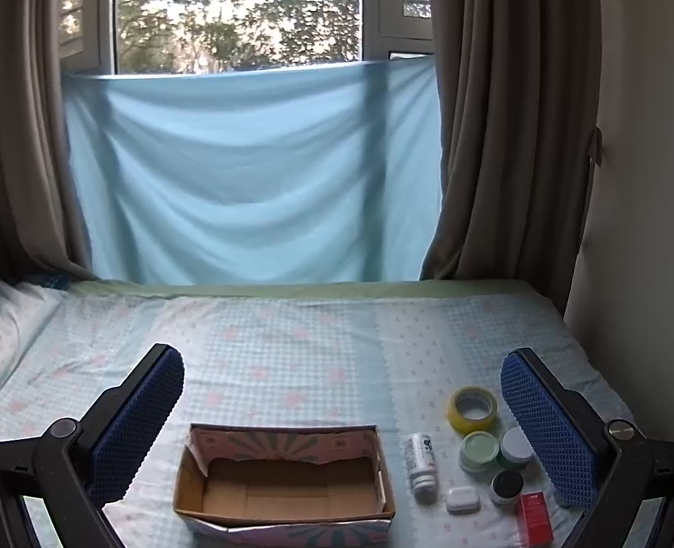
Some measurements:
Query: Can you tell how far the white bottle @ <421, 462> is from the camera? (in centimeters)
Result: 57.9 cm
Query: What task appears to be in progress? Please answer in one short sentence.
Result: The gripper appears to be about to place small items into an open cardboard box.
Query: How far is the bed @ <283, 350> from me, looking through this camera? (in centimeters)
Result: 88.2 cm
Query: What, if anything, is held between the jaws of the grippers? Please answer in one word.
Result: Nothing
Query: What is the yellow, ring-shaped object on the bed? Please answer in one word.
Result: Tape
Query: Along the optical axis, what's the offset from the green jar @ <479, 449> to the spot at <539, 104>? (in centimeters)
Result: 27.4 cm
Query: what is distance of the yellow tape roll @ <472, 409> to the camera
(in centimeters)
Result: 71.2 cm
